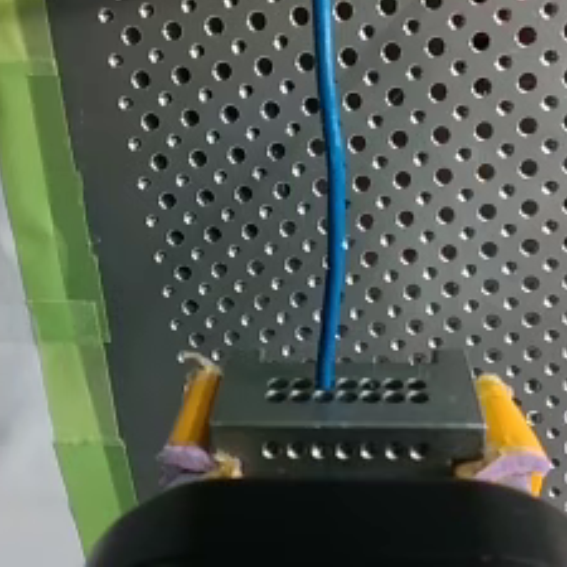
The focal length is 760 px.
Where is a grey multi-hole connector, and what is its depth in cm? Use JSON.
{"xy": [391, 424], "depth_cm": 11.1}
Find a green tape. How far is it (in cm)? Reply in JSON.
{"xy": [34, 185], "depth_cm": 39.2}
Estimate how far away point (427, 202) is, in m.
0.378
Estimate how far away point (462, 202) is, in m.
0.374
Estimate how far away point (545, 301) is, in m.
0.392
